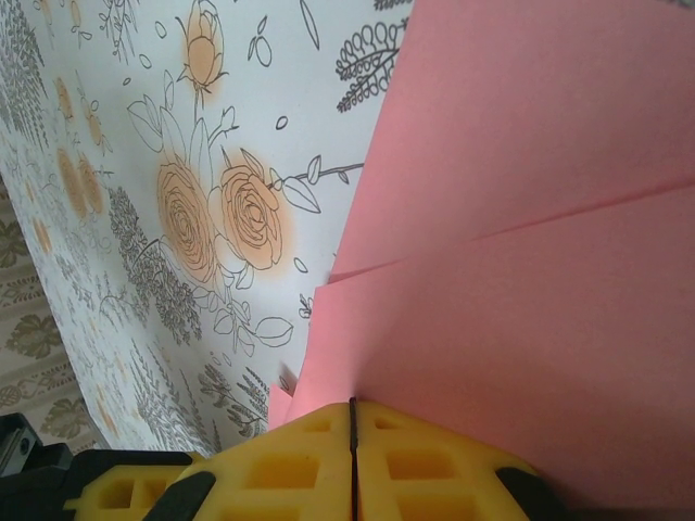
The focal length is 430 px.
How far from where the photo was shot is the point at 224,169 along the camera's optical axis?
105 mm

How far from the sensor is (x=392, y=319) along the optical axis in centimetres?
7.5

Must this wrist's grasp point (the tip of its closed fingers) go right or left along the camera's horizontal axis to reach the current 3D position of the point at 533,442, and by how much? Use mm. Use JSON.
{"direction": "right", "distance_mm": 25}

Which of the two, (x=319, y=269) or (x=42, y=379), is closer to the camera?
(x=319, y=269)

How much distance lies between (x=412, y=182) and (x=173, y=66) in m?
0.08

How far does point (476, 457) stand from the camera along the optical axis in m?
0.07

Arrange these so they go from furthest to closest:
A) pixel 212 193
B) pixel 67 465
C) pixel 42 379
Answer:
pixel 42 379
pixel 67 465
pixel 212 193

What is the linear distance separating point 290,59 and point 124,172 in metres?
0.12

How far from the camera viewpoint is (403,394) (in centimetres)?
7.8

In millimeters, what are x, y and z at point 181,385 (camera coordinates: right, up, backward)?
(-78, -58, -194)

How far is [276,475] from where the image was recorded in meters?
0.07

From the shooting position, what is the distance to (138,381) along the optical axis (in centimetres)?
26.3

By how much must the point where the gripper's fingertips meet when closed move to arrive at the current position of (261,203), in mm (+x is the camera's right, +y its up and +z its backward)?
(-22, 49, -4)

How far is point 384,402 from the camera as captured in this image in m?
0.08

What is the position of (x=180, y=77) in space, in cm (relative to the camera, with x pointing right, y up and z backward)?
(-4.3, 4.7, -10.7)

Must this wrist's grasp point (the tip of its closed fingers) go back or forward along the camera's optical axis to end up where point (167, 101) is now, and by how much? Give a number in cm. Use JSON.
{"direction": "forward", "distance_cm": 2.3}

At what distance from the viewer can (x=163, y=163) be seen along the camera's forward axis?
0.13m

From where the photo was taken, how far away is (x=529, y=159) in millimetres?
50

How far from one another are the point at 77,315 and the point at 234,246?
339 millimetres

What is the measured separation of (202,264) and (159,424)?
17.5 centimetres

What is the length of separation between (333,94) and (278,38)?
17mm

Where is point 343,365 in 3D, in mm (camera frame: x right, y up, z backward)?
(-1, -22, -89)

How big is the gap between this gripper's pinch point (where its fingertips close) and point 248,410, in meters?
0.06

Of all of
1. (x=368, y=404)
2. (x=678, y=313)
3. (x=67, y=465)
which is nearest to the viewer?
(x=678, y=313)

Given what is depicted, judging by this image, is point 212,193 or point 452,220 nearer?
point 452,220

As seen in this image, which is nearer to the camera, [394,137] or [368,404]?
[394,137]

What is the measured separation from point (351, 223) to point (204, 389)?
0.409ft
